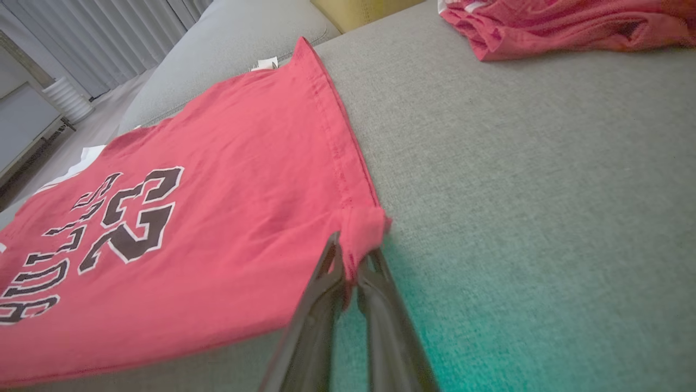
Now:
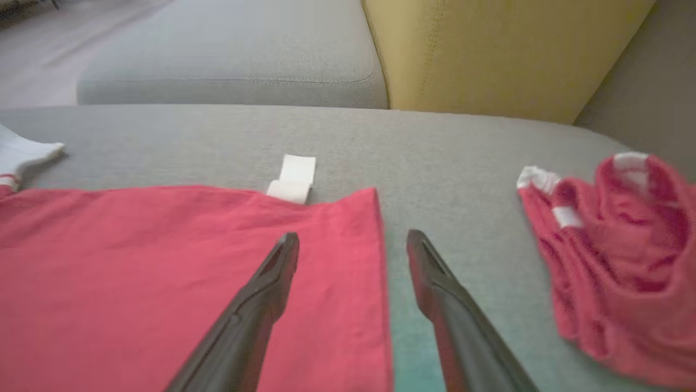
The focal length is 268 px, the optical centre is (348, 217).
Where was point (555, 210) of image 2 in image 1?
[466, 7]
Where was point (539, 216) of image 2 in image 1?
[455, 17]
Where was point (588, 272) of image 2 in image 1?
[487, 17]
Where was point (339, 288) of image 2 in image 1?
[321, 101]
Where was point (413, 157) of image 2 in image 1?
[360, 38]
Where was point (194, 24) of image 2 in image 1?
[181, 62]
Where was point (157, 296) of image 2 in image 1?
[215, 148]
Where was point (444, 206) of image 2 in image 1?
[387, 46]
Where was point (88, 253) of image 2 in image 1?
[169, 157]
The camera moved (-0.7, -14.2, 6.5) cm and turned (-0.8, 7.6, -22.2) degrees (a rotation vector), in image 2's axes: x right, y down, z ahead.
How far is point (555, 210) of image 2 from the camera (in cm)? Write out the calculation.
Same point in image 1: (466, 7)
Lens distortion: small
With the camera's turn undone = (466, 7) rotated by (0.8, -7.6, 22.2) degrees = (493, 65)
Shift in y = 65 - 210 = -145 px
Pixels from centre = 65 - 217 = -152 px
Depth = (focal length * move down - pixels from centre * move ahead) / shift = (268 * (-14.2) - (-152) * 6.5) / (-145) = (-3805.6 - (-988)) / (-145) = -2817.6 / (-145) = 19.4 cm
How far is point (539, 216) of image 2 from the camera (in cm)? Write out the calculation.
Same point in image 1: (455, 17)
Lens distortion: small
With the camera's turn undone = (455, 17) rotated by (0.8, -7.6, 22.2) degrees = (481, 69)
Shift in y = 69 - 216 = -147 px
Pixels from centre = 69 - 217 = -148 px
Depth = (focal length * move down - pixels from centre * move ahead) / shift = (268 * (-14.2) - (-148) * 6.5) / (-147) = (-3805.6 - (-962)) / (-147) = -2843.6 / (-147) = 19.3 cm
